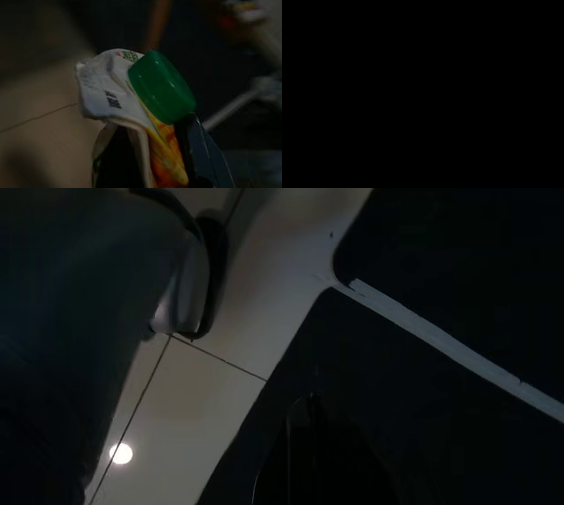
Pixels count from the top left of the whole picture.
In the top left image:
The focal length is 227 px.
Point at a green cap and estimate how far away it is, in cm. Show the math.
Position in the image: (160, 85)
Endpoints: (140, 60), (183, 117)
Apparent size = sqrt((183 - 140)**2 + (117 - 60)**2) = 71 px
Actual size ~ 2.4 cm
Distance = focal length * actual size / apparent size = 227 * 2.4 / 71 = 7.7 cm
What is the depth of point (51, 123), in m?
0.840
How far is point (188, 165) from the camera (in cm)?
6.5
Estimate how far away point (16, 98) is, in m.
0.838
